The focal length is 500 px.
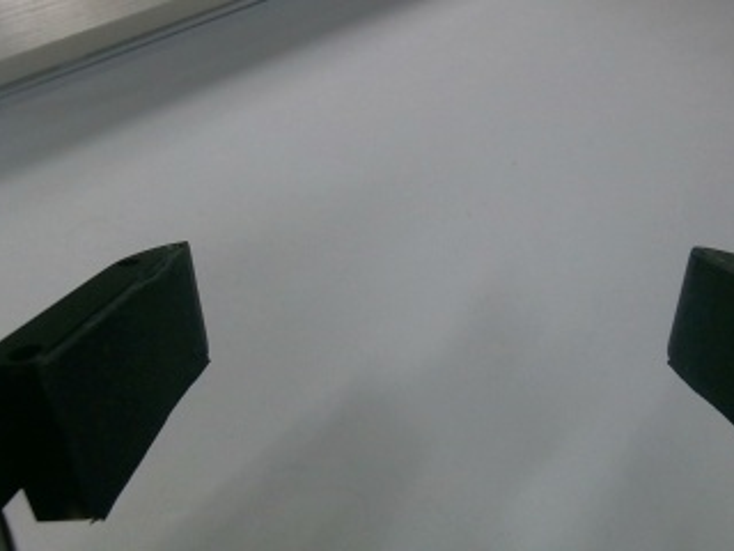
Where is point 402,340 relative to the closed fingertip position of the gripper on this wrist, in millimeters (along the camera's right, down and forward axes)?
(-7, 18, 45)

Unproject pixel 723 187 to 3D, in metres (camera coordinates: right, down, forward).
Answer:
(0.151, -0.038, 0.199)

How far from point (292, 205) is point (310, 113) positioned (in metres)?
0.051

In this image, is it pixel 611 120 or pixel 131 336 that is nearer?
pixel 131 336

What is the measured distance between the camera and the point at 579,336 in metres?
0.158

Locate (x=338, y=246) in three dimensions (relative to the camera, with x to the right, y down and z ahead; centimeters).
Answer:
(-1.0, -1.0, 17.4)

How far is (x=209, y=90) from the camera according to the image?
0.217 metres

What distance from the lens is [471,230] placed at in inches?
7.10

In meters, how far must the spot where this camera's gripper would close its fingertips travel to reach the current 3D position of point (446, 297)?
0.055

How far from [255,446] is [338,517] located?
2.9cm

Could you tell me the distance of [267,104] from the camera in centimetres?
21.4

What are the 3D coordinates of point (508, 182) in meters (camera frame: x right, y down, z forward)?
(0.056, -0.037, 0.195)

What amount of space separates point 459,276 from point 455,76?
11.3 cm

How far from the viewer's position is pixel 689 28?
0.267m

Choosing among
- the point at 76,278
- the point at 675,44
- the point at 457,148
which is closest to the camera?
the point at 76,278

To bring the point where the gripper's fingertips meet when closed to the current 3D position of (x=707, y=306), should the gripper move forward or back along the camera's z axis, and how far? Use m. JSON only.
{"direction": "back", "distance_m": 0.030}

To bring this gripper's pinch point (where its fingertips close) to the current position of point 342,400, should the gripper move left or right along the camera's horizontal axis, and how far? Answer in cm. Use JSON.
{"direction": "left", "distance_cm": 2.5}

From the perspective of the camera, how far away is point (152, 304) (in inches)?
3.10

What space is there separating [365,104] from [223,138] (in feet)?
0.203

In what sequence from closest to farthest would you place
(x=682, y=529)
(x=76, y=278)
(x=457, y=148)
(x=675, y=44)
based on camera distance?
(x=682, y=529)
(x=76, y=278)
(x=457, y=148)
(x=675, y=44)

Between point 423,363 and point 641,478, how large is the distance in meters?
0.069

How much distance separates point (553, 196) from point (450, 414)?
100 mm

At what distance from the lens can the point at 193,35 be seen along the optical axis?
9.35 inches

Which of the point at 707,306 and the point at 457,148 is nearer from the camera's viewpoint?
the point at 707,306

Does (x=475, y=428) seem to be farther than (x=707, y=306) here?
Yes

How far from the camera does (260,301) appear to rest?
16.1cm

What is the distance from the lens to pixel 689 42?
259 millimetres
